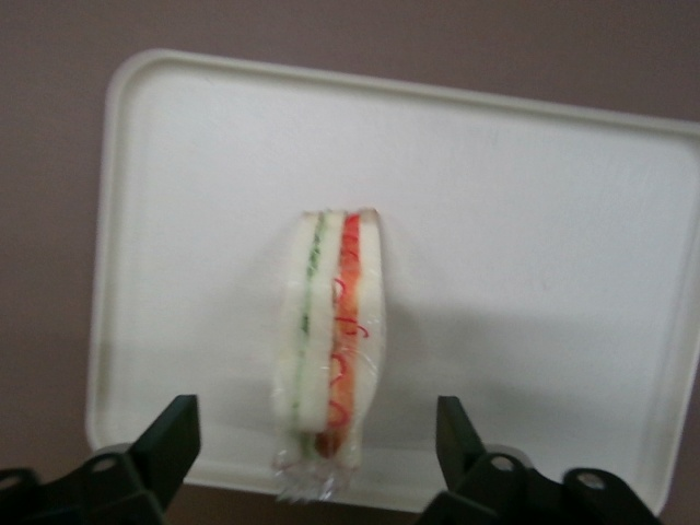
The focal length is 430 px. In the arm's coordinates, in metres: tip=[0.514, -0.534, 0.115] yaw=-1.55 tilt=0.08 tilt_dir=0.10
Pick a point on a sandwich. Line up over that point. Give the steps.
Sandwich: pixel (328, 349)
Going straight down, the gripper lands at: (327, 371)
Offset right in the image ≈ 0.000 m
Offset up in the image ≈ 0.010 m
Image right, in the arm's axes = (cos(yaw), sin(yaw)) = (cos(-1.55), sin(-1.55)) = (0.021, -1.000)
Image up, in the arm's axes = (-sin(yaw), cos(yaw)) = (1.000, 0.021)
Move = offset right * image right + offset up * image up = 0.000 * (0.021, -1.000) + 0.010 * (1.000, 0.021) = (0.010, 0.000) m
Target = tip + move = (0.514, -0.534) + (0.010, 0.000) = (0.524, -0.534) m
Length of the move = sqrt(0.010^2 + 0.000^2) = 0.010 m
Already lined up (within 0.02 m)? 0.010 < 0.02, so yes
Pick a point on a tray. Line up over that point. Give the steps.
Tray: pixel (525, 251)
Going straight down, the gripper lands at: (327, 371)
Offset right in the image ≈ 0.121 m
Offset up in the image ≈ 0.053 m
Image right, in the arm's axes = (cos(yaw), sin(yaw)) = (cos(-1.55), sin(-1.55)) = (0.021, -1.000)
Image up, in the arm's axes = (-sin(yaw), cos(yaw)) = (1.000, 0.021)
Move = offset right * image right + offset up * image up = 0.121 * (0.021, -1.000) + 0.053 * (1.000, 0.021) = (0.056, -0.120) m
Target = tip + move = (0.514, -0.534) + (0.056, -0.120) = (0.570, -0.654) m
Length of the move = sqrt(0.056^2 + (-0.120)^2) = 0.132 m
Already lined up (within 0.02 m)? 0.132 >= 0.02, so no
